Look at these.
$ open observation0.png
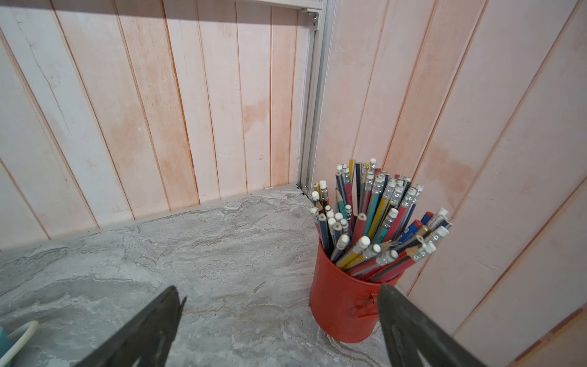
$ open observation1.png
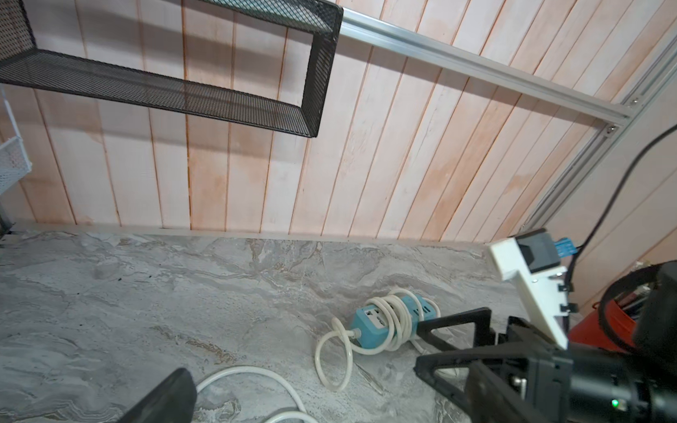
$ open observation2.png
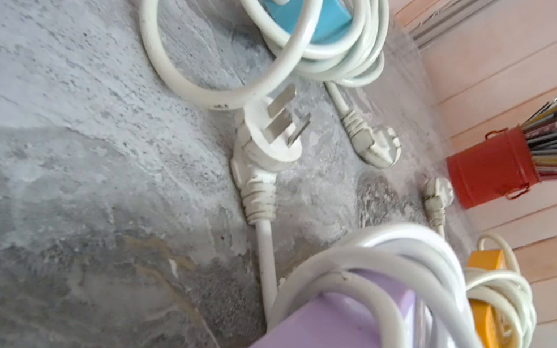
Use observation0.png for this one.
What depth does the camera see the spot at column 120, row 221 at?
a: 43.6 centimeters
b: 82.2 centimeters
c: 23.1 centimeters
a
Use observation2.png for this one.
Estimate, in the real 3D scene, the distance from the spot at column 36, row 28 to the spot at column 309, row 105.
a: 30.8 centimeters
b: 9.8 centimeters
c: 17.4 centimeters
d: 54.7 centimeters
c
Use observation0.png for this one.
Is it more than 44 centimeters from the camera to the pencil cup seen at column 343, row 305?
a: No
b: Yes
a
